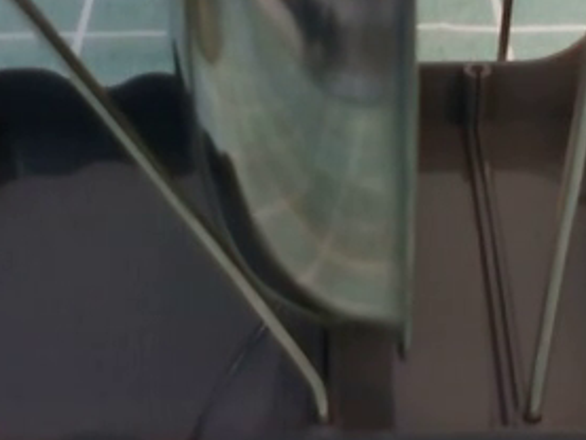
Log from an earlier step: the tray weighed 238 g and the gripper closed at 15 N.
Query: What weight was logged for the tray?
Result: 238 g
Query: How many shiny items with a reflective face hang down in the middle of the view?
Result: There is one.
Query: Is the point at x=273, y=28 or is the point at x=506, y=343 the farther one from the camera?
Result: The point at x=506, y=343
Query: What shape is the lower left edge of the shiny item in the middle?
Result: A smooth curve
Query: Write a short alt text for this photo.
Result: A shiny, curved blade-like item and thin metal rods in front of a dark tray on a green surface with pale grid lines.
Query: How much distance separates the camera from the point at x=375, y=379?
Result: About 33.0cm
